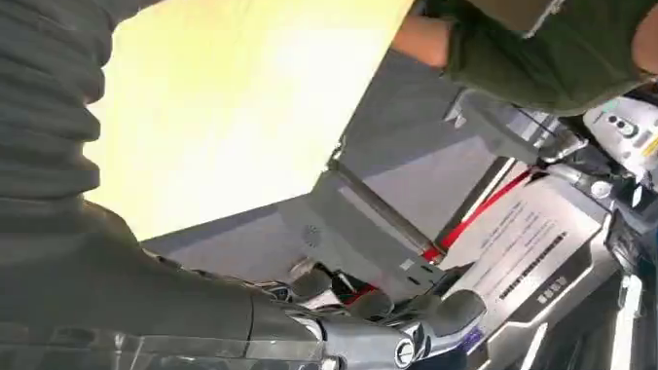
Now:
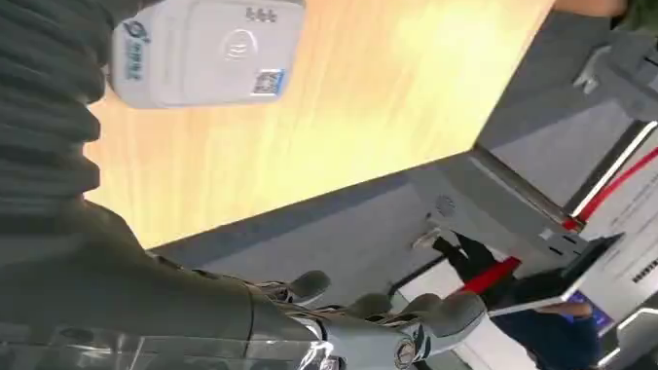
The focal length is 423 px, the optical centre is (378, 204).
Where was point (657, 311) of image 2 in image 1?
[519, 324]
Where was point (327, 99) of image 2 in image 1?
[114, 152]
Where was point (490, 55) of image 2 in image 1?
[317, 107]
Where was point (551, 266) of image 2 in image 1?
[409, 295]
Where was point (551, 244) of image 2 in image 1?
[410, 274]
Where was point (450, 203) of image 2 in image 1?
[316, 233]
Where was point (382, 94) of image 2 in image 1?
[189, 145]
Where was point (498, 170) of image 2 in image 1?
[370, 200]
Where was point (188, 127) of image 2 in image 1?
out of view
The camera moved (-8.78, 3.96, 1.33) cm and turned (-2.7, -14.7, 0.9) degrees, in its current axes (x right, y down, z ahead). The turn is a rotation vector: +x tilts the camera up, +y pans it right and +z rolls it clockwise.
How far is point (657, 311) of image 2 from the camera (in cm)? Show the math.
Match in image 1: (519, 324)
Lens distortion: small
Corrected for the turn = (519, 324) rotated by (2.7, 14.7, -0.9) degrees = (653, 314)
Disparity in x = 653 - 657 = -4 px, too small to triangulate
Depth: about 765.7 cm
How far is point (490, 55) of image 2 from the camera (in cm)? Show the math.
Match in image 1: (317, 107)
Lens distortion: small
Corrected for the turn = (317, 107) rotated by (2.7, 14.7, -0.9) degrees = (424, 86)
Disparity in x = 424 - 490 = -66 px
Pixels from centre = 424 - 378 = 46 px
Depth = (focal length * move right - pixels from centre * move ahead) / disparity = (423 * (-8.78) - 46 * 1.33) / (-66) = (-3713.94 - 61.18) / (-66) = -3775.12 / (-66) = 57.2 cm
